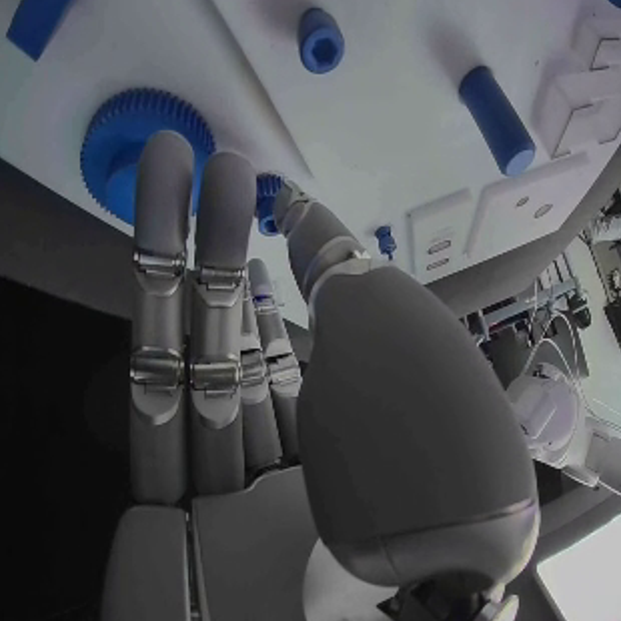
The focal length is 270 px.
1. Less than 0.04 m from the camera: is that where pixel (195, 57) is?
no
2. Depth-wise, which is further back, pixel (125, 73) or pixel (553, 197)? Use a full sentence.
Comparing pixel (125, 73) with pixel (553, 197), the object at greater depth is pixel (553, 197).
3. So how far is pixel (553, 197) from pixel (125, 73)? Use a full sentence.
Taking depth into account, pixel (553, 197) and pixel (125, 73) are 0.318 m apart.
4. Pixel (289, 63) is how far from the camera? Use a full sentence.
The distance between the lens and pixel (289, 63) is 0.075 m.
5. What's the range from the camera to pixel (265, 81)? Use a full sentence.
The estimated depth of pixel (265, 81) from the camera is 0.079 m.
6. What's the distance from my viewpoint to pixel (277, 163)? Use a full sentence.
Pixel (277, 163) has a depth from the camera of 0.127 m.
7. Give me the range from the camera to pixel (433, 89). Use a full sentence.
The distance from the camera to pixel (433, 89) is 0.091 m.
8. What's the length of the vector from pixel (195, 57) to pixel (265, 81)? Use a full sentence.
From pixel (195, 57) to pixel (265, 81) it is 0.027 m.
